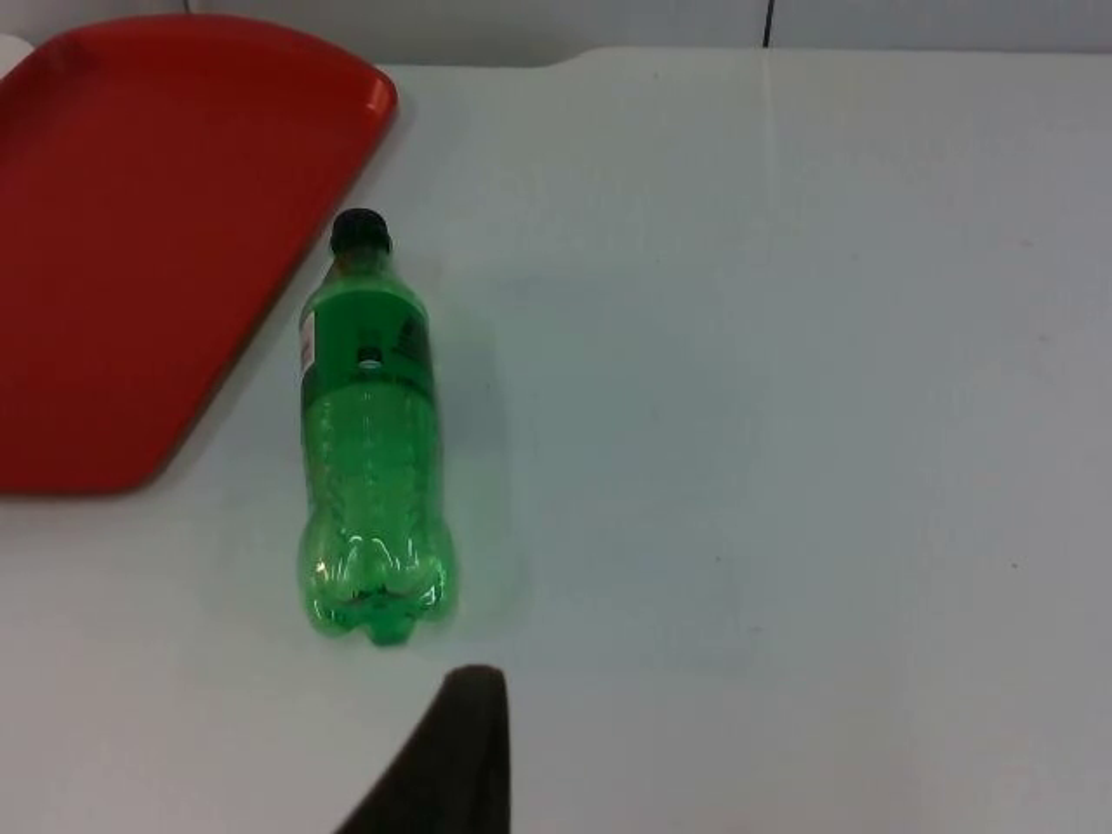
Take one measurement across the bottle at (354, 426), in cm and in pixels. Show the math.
Physical span ≈ 5.7 cm
Endpoints: (303, 426), (436, 426)
Span in pixels = 436 − 303 = 133 px
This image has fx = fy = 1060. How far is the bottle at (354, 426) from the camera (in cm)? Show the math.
Depth = focal length × physical span / span in pixels = 1060 × 5.7 / 133 = 45.4 cm
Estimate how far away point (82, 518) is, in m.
0.482
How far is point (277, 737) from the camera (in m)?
0.412
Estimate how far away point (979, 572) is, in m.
0.452
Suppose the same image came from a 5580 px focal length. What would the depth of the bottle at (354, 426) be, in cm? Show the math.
Depth = focal length × physical span / span in pixels = 5580 × 5.7 / 133 = 239.1 cm
